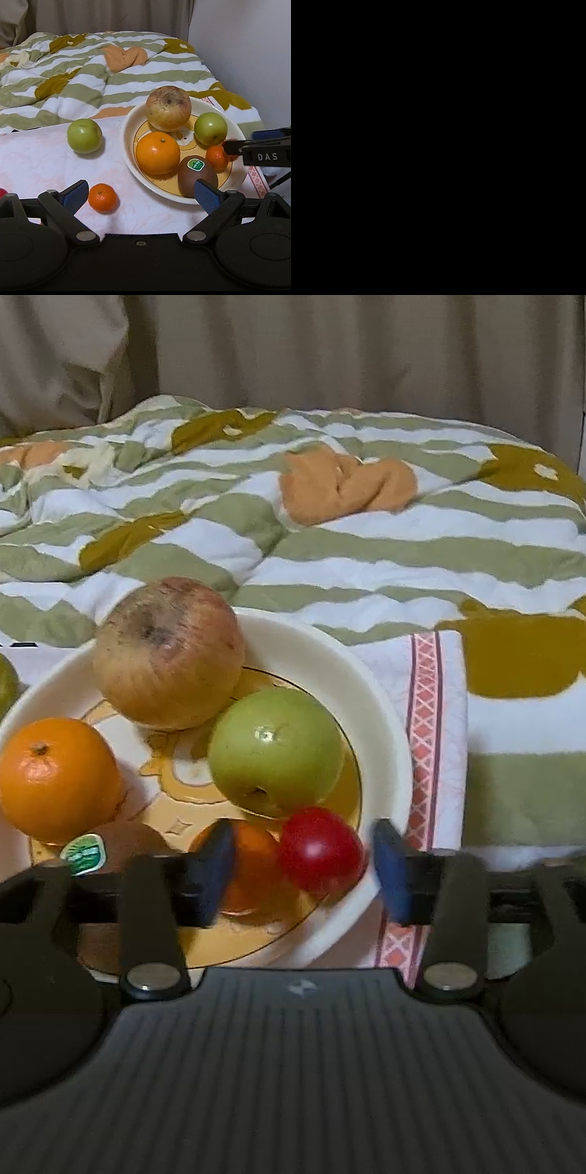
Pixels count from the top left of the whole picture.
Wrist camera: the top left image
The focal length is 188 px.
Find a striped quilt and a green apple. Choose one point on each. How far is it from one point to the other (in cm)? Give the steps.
Striped quilt: at (82, 75), depth ≈ 64.6 cm
Green apple: at (84, 136), depth ≈ 25.1 cm
Difference across the image ≈ 27.5 cm
Depth difference = 64.6 − 25.1 = 39.5 cm
Total distance = √(difference across the image² + depth difference²) = √(27.5² + 39.5²) = 48.1 cm
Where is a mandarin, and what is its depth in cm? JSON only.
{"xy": [102, 197], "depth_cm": 21.1}
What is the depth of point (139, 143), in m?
0.243
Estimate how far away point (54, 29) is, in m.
1.057
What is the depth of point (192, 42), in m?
1.156
